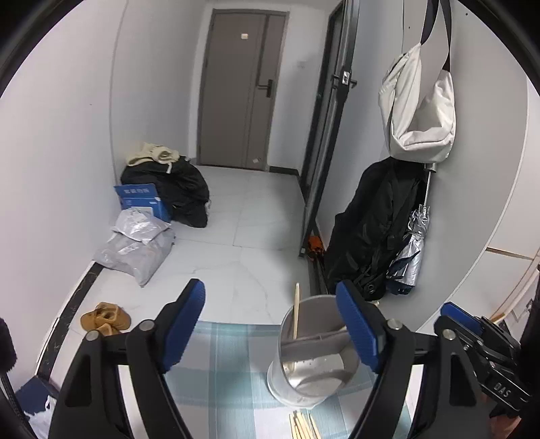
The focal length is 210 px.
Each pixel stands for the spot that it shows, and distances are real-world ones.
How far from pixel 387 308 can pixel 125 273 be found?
1.190 metres

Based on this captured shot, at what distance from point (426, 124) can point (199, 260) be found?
1145 millimetres

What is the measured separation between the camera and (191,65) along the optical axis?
5.225 feet

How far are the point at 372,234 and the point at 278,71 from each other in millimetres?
2180

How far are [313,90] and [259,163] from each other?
43.14 inches

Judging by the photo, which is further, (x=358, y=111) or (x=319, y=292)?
(x=319, y=292)

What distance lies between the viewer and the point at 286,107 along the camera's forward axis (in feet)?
6.626

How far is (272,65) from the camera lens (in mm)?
1725

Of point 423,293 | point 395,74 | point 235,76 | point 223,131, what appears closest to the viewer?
point 395,74

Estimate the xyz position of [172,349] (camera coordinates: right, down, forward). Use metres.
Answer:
(-0.039, 0.047, 0.066)

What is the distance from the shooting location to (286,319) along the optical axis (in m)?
0.225

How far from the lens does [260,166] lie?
8.014ft

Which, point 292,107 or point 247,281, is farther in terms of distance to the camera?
point 292,107

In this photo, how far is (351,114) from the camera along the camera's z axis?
881 millimetres

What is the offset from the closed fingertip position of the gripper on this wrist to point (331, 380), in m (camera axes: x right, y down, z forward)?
(0.080, 0.159, 0.079)

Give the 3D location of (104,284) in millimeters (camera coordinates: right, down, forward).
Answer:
(-853, 282, 800)

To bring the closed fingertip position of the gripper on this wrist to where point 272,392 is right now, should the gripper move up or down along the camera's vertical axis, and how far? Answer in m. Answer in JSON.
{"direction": "down", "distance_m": 0.223}

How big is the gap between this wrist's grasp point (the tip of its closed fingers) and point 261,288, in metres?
0.907

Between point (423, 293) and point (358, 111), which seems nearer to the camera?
point (423, 293)

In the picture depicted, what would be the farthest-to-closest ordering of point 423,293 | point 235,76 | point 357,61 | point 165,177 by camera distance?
point 235,76 → point 165,177 → point 357,61 → point 423,293

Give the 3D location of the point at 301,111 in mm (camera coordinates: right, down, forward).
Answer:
(355, -1317, 2035)

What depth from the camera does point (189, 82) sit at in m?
1.697

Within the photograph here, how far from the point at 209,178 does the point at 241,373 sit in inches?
79.86

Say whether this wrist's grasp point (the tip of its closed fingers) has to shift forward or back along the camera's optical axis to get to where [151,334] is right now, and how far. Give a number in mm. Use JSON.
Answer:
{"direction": "back", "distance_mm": 66}

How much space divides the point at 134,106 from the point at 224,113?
128.3 centimetres

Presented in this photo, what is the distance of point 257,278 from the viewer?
1.057 metres

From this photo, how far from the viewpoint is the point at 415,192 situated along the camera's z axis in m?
0.399
